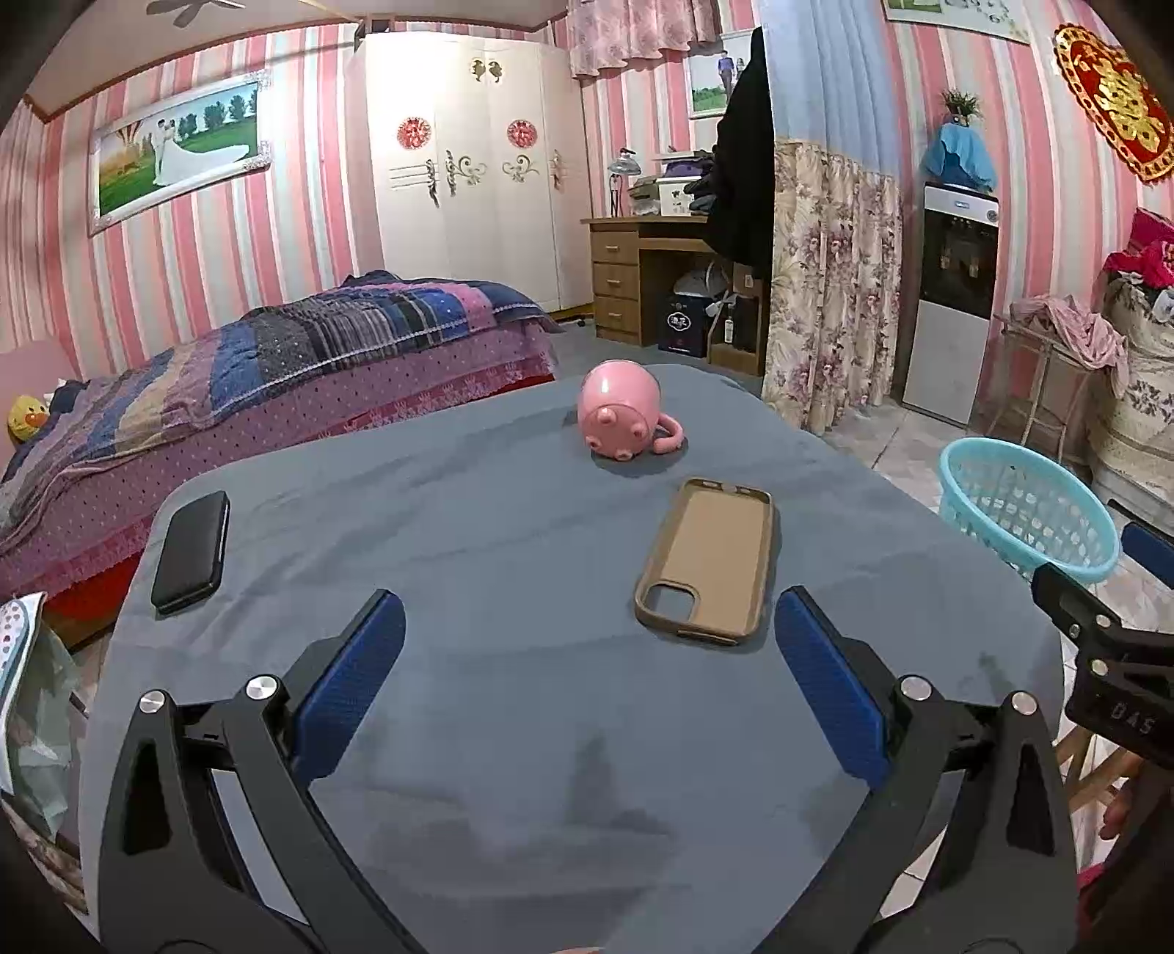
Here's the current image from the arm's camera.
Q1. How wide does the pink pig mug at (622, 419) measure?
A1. 8.1 centimeters

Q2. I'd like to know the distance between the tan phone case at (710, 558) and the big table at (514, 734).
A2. 16.8 centimeters

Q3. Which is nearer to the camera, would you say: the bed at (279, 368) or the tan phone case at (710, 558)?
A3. the tan phone case

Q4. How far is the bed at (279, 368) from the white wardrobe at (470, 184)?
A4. 200.8 centimeters

